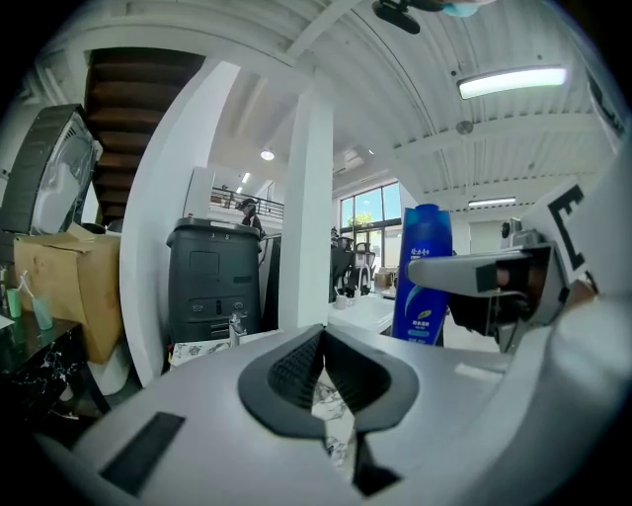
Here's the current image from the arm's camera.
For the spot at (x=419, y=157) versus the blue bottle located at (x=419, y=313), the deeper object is the spot at (x=419, y=157).
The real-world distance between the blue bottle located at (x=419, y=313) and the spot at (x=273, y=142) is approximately 17.2 ft.
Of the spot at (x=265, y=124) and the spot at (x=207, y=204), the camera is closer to the spot at (x=207, y=204).
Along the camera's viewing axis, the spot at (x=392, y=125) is 4.9 ft out.
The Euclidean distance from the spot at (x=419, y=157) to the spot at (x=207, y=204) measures 10.6 ft.
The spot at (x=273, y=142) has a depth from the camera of 12.6 ft.
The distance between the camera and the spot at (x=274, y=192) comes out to 19.1 ft.
